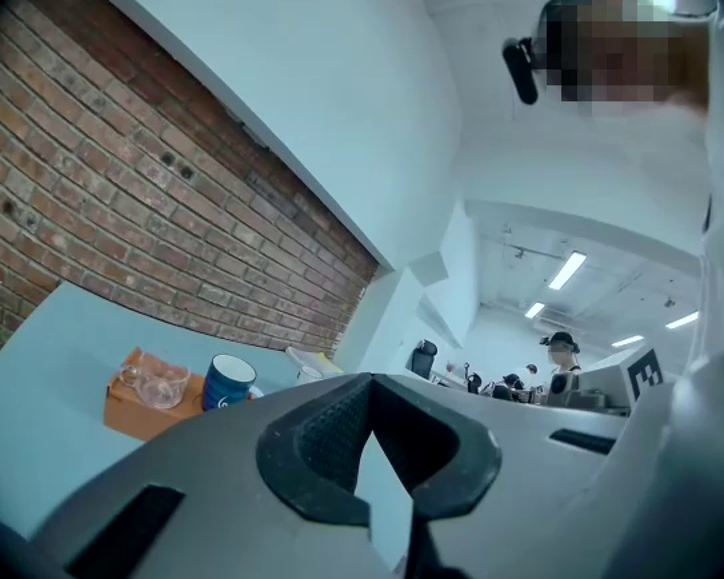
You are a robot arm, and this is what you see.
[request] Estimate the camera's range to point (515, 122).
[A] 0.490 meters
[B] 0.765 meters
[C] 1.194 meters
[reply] [C]
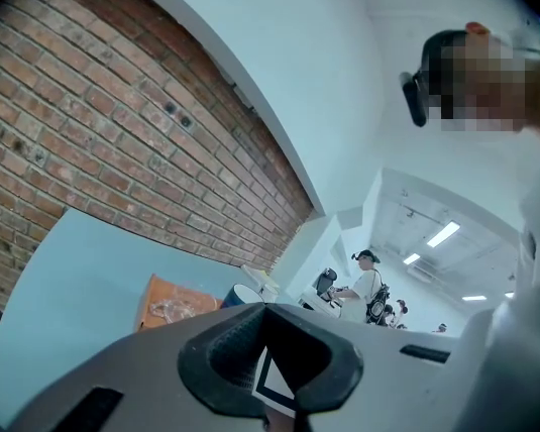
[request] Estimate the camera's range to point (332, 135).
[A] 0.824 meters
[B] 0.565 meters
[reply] [A]
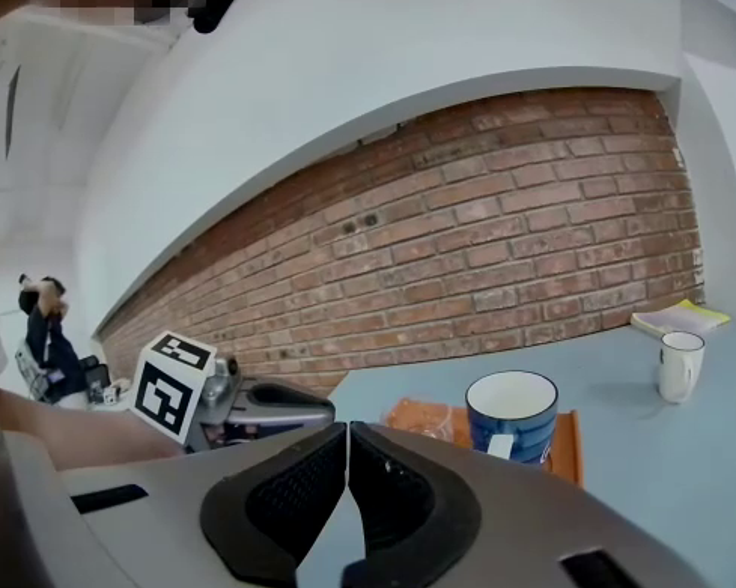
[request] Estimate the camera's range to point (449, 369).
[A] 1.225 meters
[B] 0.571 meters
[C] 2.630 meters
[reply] [B]
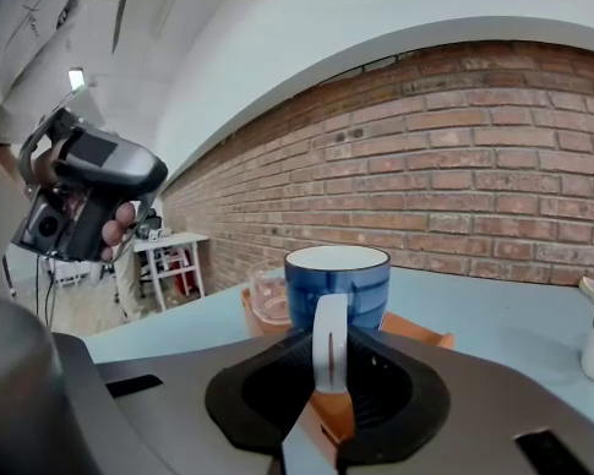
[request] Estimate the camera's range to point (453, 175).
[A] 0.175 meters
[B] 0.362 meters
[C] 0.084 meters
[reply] [B]
